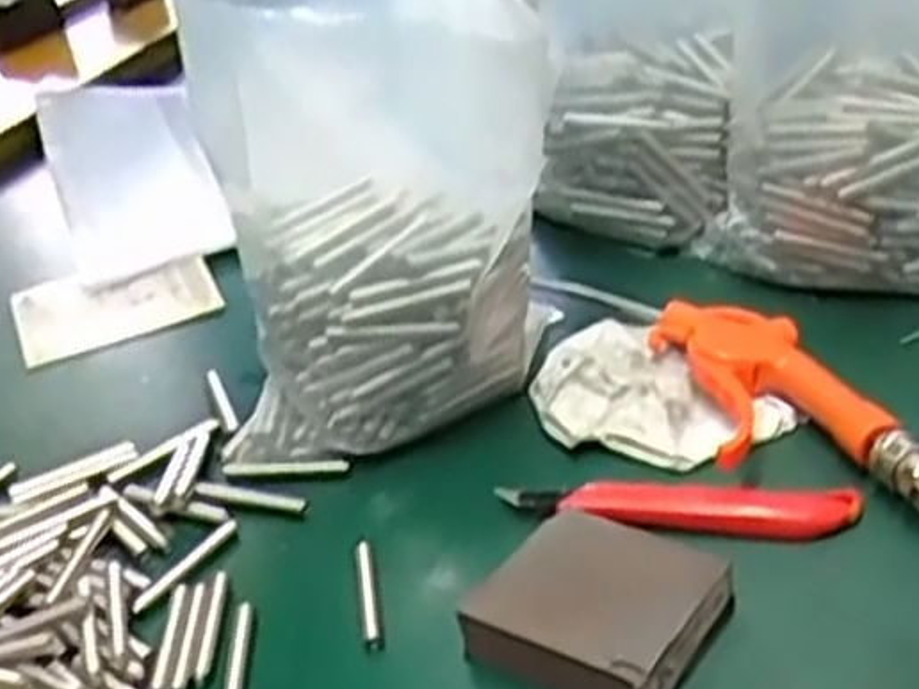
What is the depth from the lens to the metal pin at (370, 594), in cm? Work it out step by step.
Opposite edges: (361, 538), (374, 651)
Physical span across the line of sight ~ 4.6 cm
Span in the image = sqrt((374 - 361)**2 + (651 - 538)**2) = 114 px
Focal length ~ 1310 px
Depth = focal length * physical span / span in the image = 1310 * 4.6 / 114 = 52.9 cm
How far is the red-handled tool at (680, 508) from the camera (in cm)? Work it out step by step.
Opposite edges: (500, 500), (860, 517)
Physical span across the line of sight ~ 15.0 cm
Span in the image = sqrt((860 - 500)**2 + (517 - 500)**2) = 360 px
Depth = focal length * physical span / span in the image = 1310 * 15.0 / 360 = 54.6 cm
